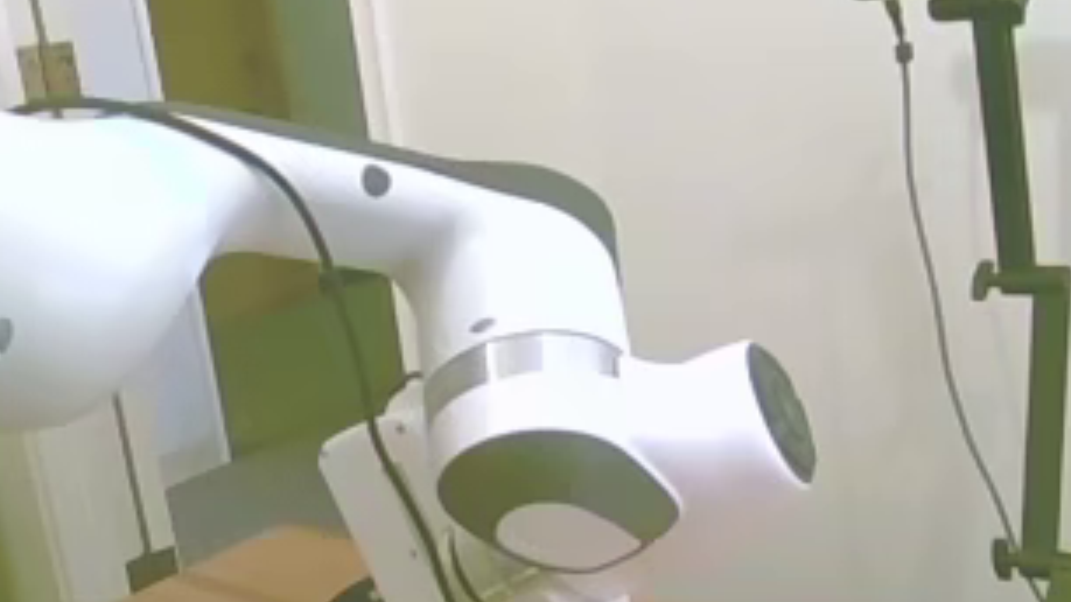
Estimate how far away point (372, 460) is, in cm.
73.4
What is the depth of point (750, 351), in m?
0.610
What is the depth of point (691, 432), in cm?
58.1
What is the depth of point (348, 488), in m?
0.746
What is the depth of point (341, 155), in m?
0.569
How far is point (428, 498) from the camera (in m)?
0.717
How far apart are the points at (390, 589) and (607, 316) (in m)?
0.226
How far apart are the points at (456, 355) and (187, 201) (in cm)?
14.4
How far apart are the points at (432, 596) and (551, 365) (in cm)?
20.8
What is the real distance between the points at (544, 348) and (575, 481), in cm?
5.7
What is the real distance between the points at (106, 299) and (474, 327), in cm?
18.1
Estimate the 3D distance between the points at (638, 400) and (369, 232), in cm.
13.5
